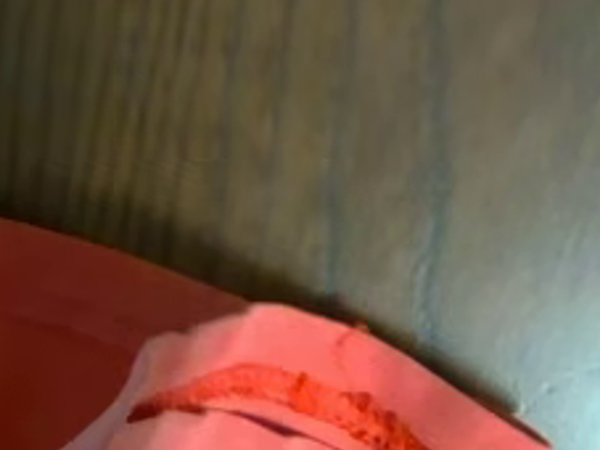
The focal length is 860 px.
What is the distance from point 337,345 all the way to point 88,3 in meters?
0.076

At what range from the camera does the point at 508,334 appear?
162 millimetres

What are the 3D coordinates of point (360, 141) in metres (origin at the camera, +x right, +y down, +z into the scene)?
(0.010, -0.014, 0.158)

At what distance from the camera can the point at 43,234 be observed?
0.520 feet

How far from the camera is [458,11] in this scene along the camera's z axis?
6.08 inches

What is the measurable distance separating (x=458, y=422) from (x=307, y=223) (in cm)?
4.3

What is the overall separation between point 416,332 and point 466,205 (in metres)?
0.024

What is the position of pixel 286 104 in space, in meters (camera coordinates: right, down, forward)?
(-0.003, -0.021, 0.157)

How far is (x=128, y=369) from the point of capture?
0.526 feet

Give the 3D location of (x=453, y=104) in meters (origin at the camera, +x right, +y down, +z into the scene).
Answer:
(0.025, -0.020, 0.157)

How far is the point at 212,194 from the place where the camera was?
160 mm

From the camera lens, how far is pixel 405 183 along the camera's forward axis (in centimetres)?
15.9

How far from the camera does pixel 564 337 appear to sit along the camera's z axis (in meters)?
0.161

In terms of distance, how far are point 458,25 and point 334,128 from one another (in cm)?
2.6

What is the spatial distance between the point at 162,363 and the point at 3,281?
38mm

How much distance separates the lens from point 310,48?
156 mm

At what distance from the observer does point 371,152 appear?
0.158m

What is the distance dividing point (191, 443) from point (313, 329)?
3.0cm
